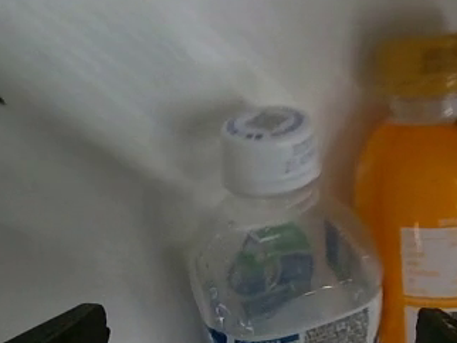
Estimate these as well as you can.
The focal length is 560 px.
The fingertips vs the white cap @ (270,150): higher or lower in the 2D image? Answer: In the 2D image, the fingertips appear lower than the white cap @ (270,150).
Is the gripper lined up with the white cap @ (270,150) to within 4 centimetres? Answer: Yep
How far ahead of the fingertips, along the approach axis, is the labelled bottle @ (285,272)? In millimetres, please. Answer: 28 millimetres forward.
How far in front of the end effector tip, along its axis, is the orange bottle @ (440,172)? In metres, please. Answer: Still 0.060 metres.
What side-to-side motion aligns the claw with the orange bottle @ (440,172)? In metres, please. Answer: 0.060 metres to the right, roughly.
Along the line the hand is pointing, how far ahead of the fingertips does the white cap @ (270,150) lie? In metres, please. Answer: Roughly 0.048 metres ahead of the tips.
